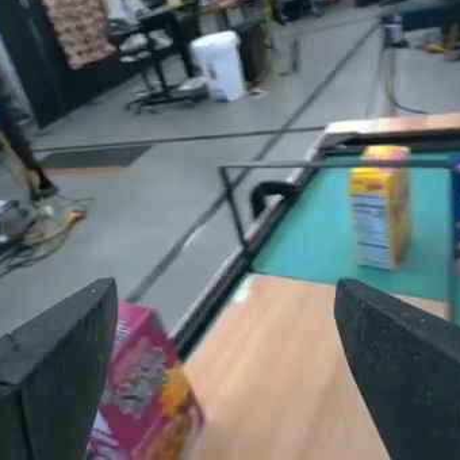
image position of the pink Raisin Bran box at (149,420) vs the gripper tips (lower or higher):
lower
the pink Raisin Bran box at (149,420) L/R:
left
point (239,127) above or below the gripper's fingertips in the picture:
above
